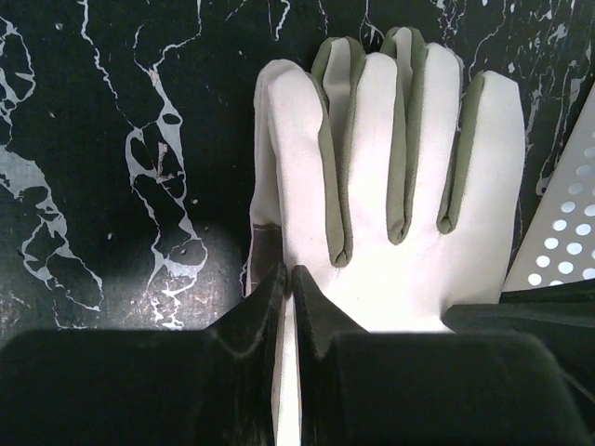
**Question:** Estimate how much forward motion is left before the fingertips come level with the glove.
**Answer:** 4.1 centimetres

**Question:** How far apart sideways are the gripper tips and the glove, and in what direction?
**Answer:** 4.5 centimetres to the right

